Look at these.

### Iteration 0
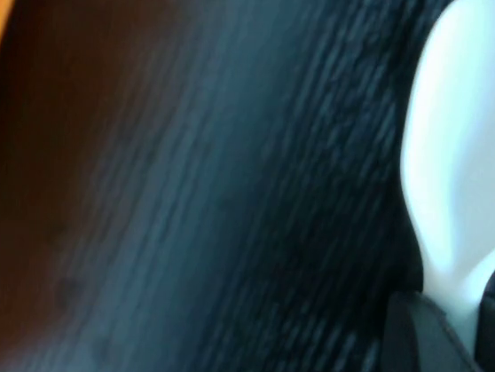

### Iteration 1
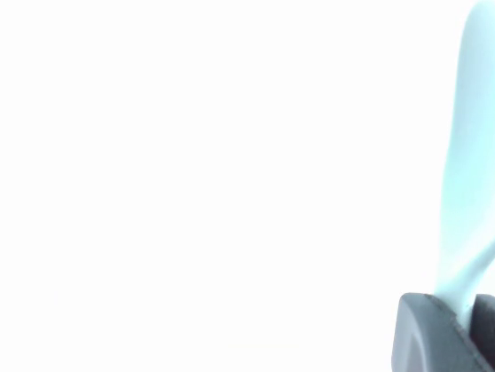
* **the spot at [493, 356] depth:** 97 mm
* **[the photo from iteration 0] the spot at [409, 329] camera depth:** 95 mm
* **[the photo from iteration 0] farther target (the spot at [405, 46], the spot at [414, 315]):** the spot at [405, 46]
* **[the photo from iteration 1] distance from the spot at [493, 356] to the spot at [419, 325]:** 14 mm
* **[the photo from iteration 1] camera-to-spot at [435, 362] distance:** 84 mm
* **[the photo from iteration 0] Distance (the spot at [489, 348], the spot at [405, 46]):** 70 mm
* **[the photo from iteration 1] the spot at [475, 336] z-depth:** 103 mm
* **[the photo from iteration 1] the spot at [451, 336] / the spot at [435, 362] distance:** 9 mm
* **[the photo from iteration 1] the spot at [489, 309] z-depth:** 102 mm
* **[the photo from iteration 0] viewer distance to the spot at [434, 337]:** 91 mm
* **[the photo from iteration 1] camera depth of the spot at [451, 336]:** 91 mm
